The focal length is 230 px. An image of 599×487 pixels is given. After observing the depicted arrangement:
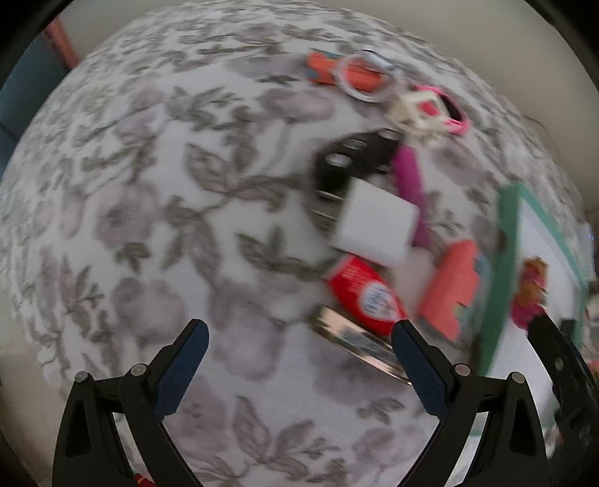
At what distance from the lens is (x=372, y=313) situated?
11.9 cm

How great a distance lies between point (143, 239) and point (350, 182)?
0.475ft

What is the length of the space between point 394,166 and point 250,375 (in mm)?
172

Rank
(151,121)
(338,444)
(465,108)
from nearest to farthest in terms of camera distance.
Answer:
(338,444), (151,121), (465,108)

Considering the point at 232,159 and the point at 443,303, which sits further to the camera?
the point at 232,159

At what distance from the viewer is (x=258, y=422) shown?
0.398ft

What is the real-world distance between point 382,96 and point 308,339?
0.697 feet

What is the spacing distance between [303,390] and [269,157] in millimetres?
158

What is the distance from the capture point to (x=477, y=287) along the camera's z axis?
14.4 centimetres

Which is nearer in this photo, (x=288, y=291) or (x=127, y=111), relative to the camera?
(x=288, y=291)

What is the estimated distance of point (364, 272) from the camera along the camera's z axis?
0.401ft

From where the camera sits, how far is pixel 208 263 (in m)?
0.14

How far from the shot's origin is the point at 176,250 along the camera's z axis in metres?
0.14

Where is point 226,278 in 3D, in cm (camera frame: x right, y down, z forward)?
(-4.4, 1.3, 13.7)

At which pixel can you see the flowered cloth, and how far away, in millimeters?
(150, 187), 145 millimeters

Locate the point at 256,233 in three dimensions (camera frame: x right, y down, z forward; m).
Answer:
(-0.027, -0.015, 0.143)

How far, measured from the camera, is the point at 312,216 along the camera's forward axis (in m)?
0.15

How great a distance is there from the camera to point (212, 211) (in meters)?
0.14
